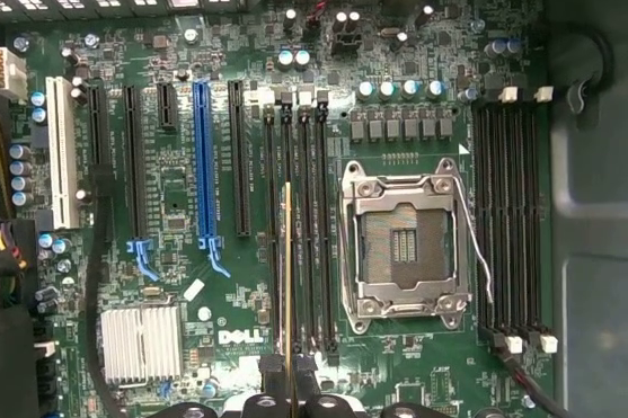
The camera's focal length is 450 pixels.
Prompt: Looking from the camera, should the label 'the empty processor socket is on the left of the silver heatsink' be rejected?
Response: yes

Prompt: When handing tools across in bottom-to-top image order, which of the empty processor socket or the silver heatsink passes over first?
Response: the silver heatsink

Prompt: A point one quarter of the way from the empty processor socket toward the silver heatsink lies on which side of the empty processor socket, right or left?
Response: left

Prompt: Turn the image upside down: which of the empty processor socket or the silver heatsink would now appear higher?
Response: the silver heatsink

